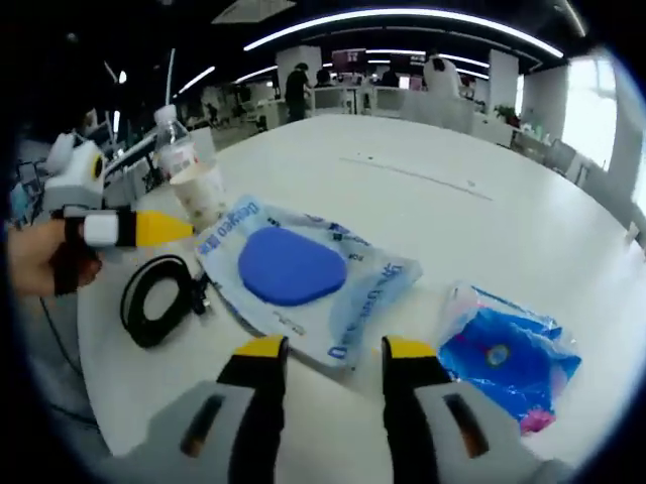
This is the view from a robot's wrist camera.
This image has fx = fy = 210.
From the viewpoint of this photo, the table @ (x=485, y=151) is 48.7 centimeters away.
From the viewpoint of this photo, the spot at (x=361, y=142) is 48.6 centimeters away.
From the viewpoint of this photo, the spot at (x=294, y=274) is 17.0 centimeters away.
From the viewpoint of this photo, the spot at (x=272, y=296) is 15.5 centimeters away.
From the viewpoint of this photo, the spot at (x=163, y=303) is 16.3 centimeters away.
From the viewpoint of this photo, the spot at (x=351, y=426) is 9.3 centimeters away.
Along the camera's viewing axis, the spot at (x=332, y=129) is 63.2 centimeters out.
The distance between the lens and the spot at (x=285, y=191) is 31.0 centimeters.
